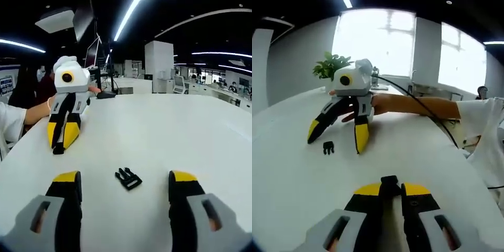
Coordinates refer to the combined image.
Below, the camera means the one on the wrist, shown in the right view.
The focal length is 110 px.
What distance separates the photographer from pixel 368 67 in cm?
22.1

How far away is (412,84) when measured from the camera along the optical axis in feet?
7.08

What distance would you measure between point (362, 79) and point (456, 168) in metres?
0.25

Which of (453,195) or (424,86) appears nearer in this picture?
(453,195)

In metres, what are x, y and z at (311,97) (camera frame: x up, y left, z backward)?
(0.234, 0.534, -0.747)

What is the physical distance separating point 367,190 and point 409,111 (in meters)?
0.28

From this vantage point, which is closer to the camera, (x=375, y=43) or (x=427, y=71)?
(x=375, y=43)

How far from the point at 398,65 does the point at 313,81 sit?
73.73 inches

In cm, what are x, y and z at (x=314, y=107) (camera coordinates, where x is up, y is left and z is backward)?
(9.0, 29.8, -45.7)

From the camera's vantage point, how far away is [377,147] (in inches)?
8.11

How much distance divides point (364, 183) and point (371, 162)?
0.144ft

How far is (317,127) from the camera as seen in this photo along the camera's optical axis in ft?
0.71

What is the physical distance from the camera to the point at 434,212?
5.1 centimetres

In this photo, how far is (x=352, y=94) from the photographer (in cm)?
24.5

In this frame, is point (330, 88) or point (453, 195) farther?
point (330, 88)

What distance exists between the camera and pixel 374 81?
121.3 centimetres

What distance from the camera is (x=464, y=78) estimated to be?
1973 mm
